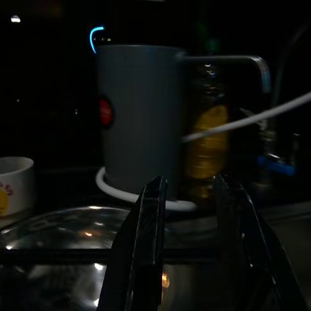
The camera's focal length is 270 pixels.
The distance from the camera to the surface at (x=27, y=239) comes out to 219 mm.
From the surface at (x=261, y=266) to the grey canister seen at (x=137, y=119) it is 288 mm.
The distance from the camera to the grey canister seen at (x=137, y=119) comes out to 339 mm.
